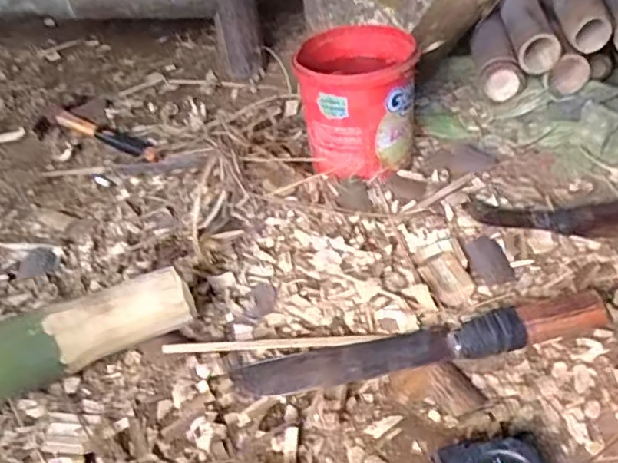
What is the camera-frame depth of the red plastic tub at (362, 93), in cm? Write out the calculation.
Edge pixels: (357, 24), (357, 179)
Actual span across the view ≈ 19.1 cm
Apparent span = 179 - 24 = 155 px
Focal length ≈ 600 px
Depth = focal length × actual span / apparent span = 600 × 19.1 / 155 = 73.9 cm
